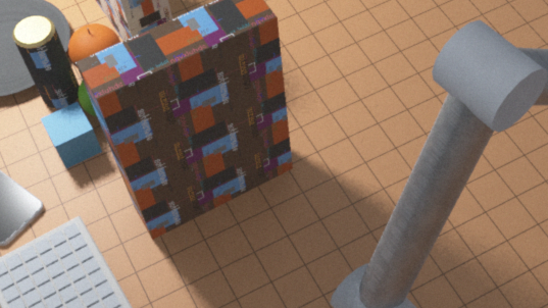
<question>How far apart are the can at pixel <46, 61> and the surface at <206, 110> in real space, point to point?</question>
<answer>11.4 inches</answer>
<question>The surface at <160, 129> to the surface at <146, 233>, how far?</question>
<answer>8.1 inches</answer>
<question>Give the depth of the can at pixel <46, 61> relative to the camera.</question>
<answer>44.6 inches</answer>
